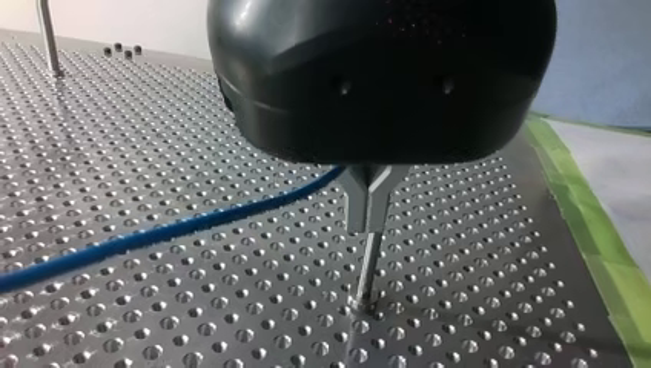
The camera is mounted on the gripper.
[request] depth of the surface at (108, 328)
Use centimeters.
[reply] 24.1 centimeters
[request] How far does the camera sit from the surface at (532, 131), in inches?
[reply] 22.8 inches
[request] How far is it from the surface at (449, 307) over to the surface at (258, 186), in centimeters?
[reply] 17.9 centimeters
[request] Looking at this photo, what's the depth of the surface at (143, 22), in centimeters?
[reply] 91.8 centimeters
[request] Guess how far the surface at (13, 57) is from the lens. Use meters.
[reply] 0.583 meters
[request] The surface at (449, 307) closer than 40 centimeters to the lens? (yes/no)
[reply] Yes
